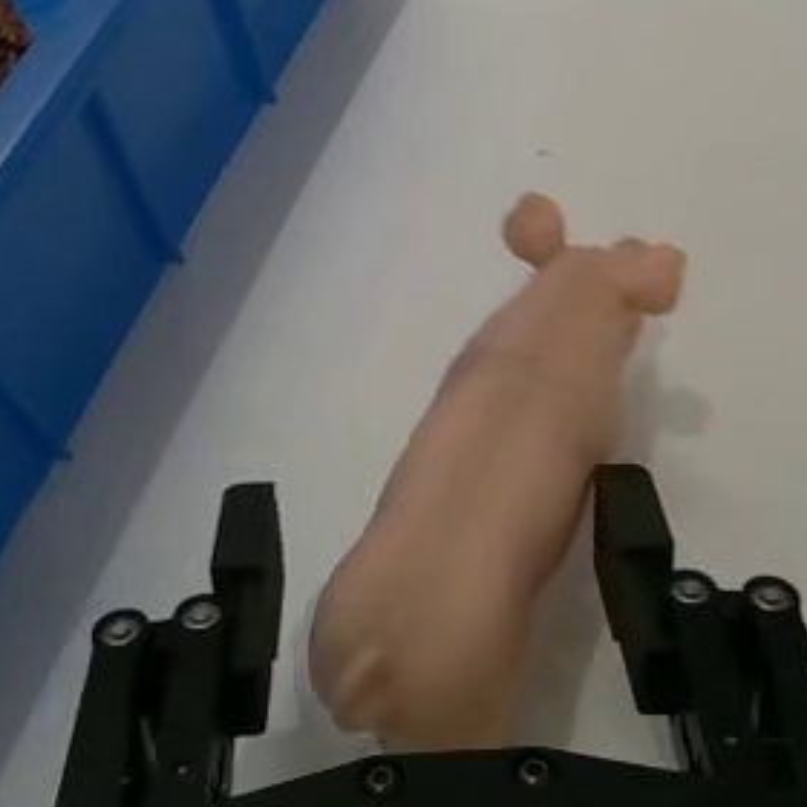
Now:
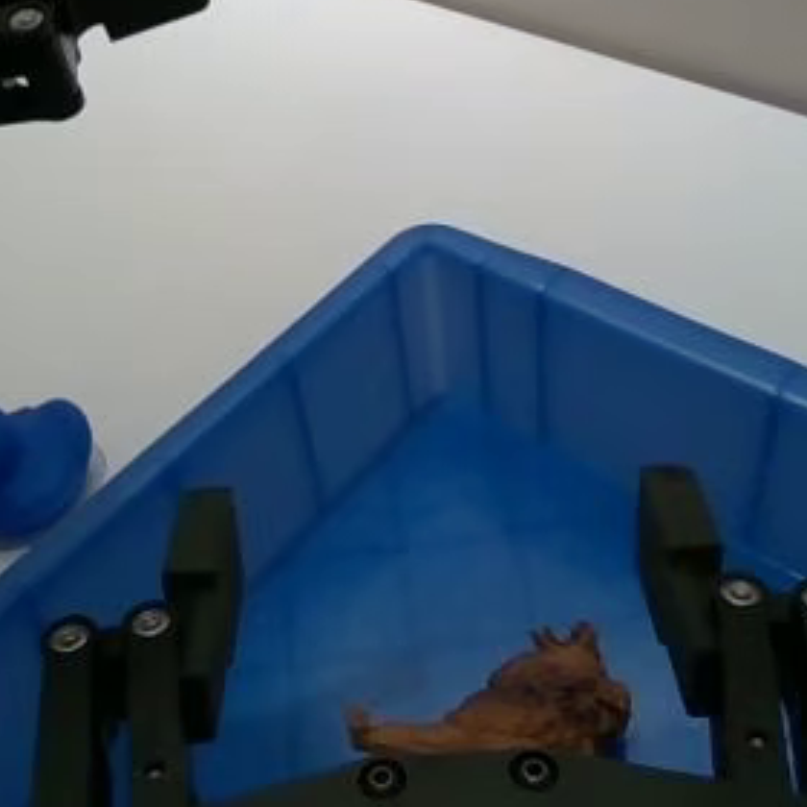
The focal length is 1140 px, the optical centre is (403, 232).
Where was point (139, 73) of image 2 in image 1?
out of view
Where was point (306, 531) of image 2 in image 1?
out of view
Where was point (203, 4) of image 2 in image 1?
out of view
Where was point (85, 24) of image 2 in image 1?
out of view
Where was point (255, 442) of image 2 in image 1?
out of view
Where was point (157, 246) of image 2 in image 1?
out of view
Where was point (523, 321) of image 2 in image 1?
out of view
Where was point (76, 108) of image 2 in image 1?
out of view
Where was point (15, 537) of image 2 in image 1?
out of view
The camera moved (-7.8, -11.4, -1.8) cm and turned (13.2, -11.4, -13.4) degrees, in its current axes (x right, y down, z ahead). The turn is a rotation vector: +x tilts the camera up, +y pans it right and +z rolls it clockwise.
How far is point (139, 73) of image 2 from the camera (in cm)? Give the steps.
Match in image 1: out of view, so can't triangulate
Depth ≈ 59.3 cm
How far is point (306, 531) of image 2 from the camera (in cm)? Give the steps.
Match in image 1: out of view, so can't triangulate
Depth ≈ 35.7 cm
